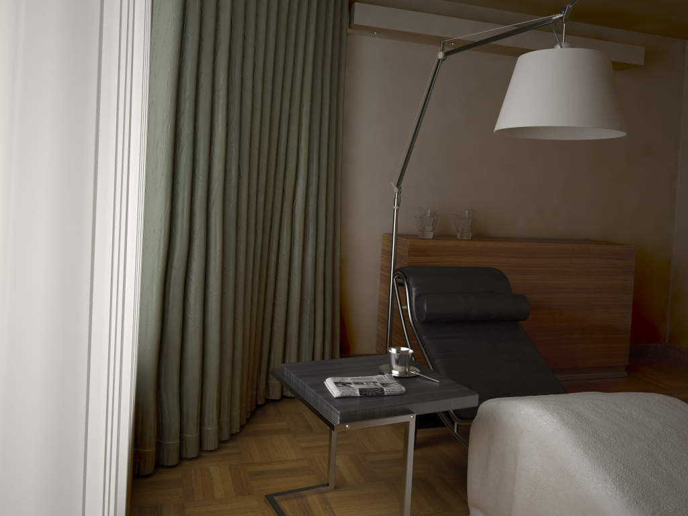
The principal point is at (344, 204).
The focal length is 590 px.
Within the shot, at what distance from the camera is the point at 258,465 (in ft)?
8.14

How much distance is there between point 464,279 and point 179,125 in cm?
156

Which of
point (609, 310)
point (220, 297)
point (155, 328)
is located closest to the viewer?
point (155, 328)

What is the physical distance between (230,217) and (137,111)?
4.97ft

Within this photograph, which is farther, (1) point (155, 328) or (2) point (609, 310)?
(2) point (609, 310)

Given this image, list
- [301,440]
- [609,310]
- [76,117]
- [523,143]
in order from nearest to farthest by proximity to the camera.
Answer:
1. [76,117]
2. [301,440]
3. [609,310]
4. [523,143]

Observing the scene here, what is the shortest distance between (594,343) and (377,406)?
2664mm

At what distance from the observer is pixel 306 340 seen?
10.9 ft

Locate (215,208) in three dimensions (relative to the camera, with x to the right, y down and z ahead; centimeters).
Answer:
(-55, 2, 254)

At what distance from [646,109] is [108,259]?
15.8 feet

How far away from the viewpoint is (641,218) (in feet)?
15.0

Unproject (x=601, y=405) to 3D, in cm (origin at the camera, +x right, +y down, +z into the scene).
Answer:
(84, 65, 193)

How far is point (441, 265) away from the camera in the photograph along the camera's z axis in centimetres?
357

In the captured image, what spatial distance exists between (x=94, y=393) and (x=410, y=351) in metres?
1.77

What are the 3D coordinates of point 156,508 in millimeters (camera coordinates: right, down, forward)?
(-668, 1083, 2111)

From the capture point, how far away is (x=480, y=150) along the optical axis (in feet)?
13.5

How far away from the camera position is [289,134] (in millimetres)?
3145

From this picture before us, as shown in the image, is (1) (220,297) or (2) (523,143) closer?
(1) (220,297)

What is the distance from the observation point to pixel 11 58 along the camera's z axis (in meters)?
0.27

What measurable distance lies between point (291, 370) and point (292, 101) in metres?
1.53

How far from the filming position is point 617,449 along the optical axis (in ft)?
5.63

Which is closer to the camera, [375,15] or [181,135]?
[181,135]

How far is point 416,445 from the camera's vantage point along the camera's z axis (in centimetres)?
276
